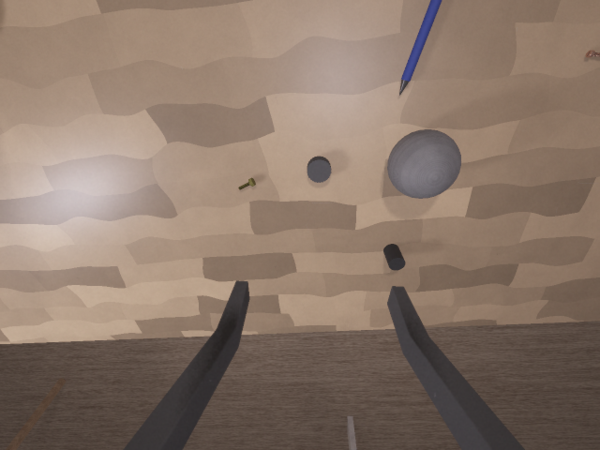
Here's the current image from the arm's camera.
**Question:** From where this photo was taken, how far away is the bolt at (247, 184) in centimeters? Tell me briefly.
**Answer:** Relative to the camera, the bolt at (247, 184) sits at a depth of 31.8 cm.

**Question:** Depth to the pen at (419, 42), please. [centimeters] Tell me briefly.
**Answer:** Measured from the camera, the pen at (419, 42) is 23.9 cm away.

**Question:** Which sits further from the lens, the ball at (424, 163) or pixel (223, 153)? Tell me briefly.
**Answer:** Of the two, pixel (223, 153) and the ball at (424, 163), the farther is pixel (223, 153).

**Question:** Depth reading at the cap at (319, 169) in centimeters? Tell me briefly.
**Answer:** From the viewpoint of this photo, the cap at (319, 169) is 30.0 cm away.

**Question:** Tell me if pixel (137, 217) is nearer to the camera than 70 cm. (yes/no)
**Answer:** yes

**Question:** In terms of depth, which comes first from the camera: pixel (97, 241) or pixel (262, 312)? Tell me briefly.
**Answer:** Of pixel (97, 241) and pixel (262, 312), the shallower in depth is pixel (97, 241).

**Question:** Which is at a greater distance from the camera, pixel (358, 183) or pixel (131, 276)? Tell me briefly.
**Answer:** Of the two, pixel (358, 183) and pixel (131, 276), the farther is pixel (131, 276).

**Question:** how far away is pixel (548, 247) from the camera in this shot
[centimeters] Tell me briefly.
**Answer:** From the lens, pixel (548, 247) is about 36.3 cm away.

